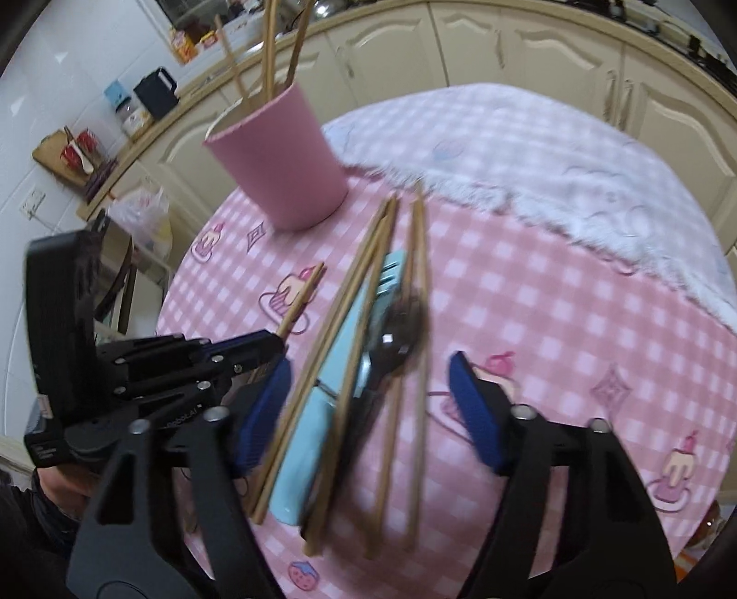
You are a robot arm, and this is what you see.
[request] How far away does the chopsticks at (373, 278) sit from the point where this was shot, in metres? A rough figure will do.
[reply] 0.18
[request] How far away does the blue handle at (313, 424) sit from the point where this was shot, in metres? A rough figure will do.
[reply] 0.15
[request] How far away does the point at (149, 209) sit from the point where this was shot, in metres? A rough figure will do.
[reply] 0.83
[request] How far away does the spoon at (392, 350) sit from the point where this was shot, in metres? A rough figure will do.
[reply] 0.15
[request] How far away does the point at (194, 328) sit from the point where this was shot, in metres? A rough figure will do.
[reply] 0.22
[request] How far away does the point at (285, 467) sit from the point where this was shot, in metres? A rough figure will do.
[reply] 0.14
